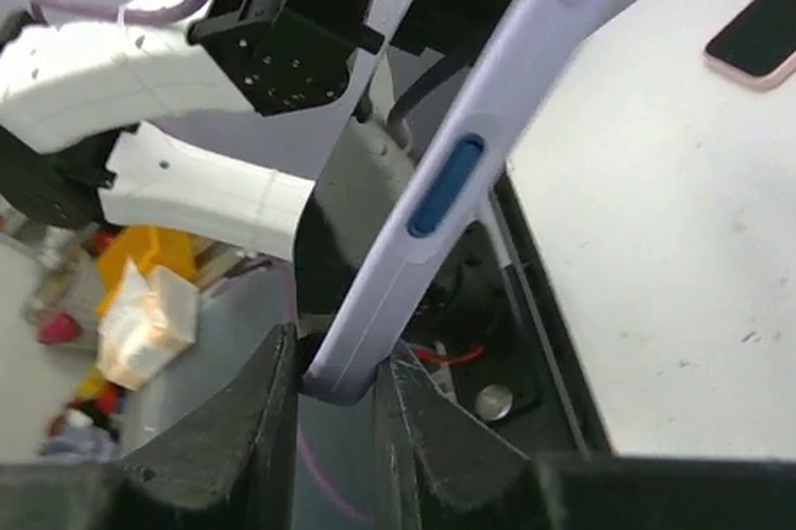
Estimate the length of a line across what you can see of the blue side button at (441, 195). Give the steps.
True size ~ 2.0 cm
Edges: (415, 238), (477, 137)
Size in pixels = sqrt((477 - 415)**2 + (238 - 137)**2) = 119 px
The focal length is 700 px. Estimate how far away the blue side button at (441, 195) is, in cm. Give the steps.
Depth = focal length * true size / size in pixels = 700 * 2.0 / 119 = 11.8 cm
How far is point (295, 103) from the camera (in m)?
0.34
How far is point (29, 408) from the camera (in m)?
2.55
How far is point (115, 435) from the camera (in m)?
2.40
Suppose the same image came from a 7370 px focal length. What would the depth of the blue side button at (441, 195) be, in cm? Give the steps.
Depth = focal length * true size / size in pixels = 7370 * 2.0 / 119 = 123.9 cm
